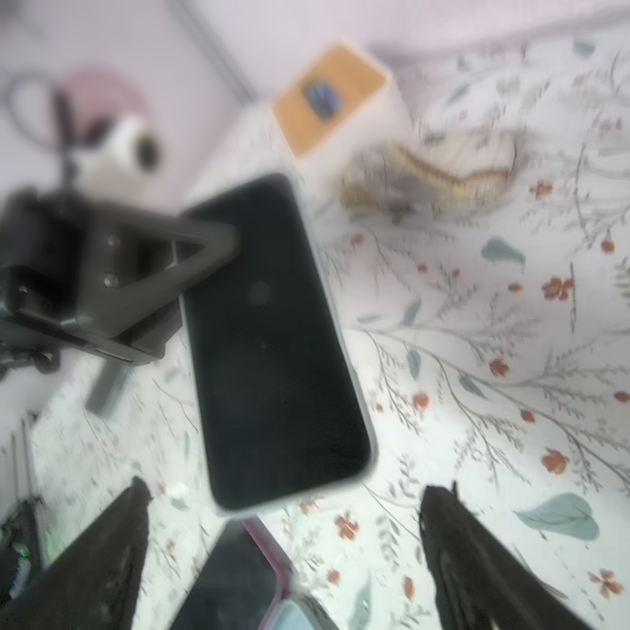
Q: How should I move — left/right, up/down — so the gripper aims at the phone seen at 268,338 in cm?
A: Left by 0.9 cm, up by 0.8 cm.
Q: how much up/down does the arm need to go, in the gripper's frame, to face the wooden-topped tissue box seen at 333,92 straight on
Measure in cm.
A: Up by 11.5 cm.
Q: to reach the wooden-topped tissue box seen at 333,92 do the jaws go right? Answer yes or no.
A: Yes.
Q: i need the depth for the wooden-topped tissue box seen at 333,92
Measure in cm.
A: ~40.3 cm.
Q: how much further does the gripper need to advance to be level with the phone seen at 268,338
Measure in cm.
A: ~7.0 cm.
